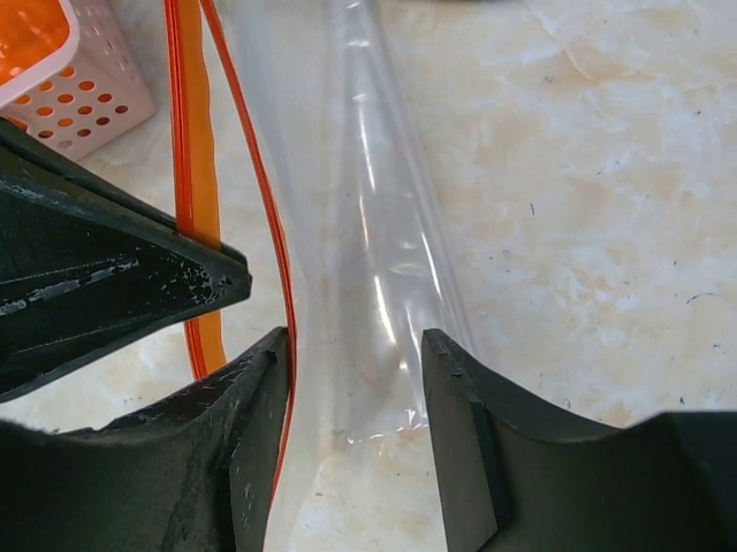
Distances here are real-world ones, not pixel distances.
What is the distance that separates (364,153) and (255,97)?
0.09 metres

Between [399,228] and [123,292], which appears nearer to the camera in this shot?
[123,292]

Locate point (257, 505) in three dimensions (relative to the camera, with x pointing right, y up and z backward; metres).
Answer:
(-0.024, -0.050, -0.098)

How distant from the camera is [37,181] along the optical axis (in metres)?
0.10

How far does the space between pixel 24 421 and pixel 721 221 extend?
1.459 ft

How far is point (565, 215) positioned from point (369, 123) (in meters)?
0.13

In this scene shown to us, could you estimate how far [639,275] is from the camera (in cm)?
25.2

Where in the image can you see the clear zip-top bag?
[369,230]

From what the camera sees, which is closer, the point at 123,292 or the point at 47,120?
the point at 123,292

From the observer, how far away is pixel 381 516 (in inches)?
10.00

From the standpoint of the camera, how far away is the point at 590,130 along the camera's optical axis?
267 millimetres

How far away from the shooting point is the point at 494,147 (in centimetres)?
27.4

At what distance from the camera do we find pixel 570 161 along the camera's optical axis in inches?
10.49

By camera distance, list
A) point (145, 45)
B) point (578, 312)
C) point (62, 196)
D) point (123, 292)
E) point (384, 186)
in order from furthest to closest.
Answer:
point (145, 45), point (384, 186), point (578, 312), point (123, 292), point (62, 196)

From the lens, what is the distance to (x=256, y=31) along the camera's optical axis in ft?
1.01

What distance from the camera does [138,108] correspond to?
0.29 meters

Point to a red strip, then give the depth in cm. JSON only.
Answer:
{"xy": [255, 152], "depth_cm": 29.5}

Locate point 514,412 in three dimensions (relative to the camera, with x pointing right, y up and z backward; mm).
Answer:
(26, -24, -82)

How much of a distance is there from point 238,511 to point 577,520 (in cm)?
5.9
